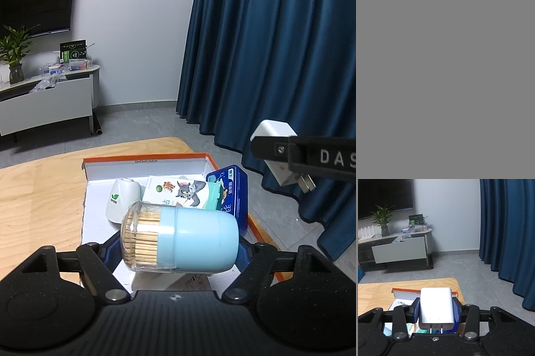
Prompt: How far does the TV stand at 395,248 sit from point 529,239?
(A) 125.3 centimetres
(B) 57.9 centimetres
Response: A

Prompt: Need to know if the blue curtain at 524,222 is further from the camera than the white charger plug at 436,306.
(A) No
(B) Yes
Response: B

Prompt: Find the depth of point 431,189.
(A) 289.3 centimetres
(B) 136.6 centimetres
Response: B

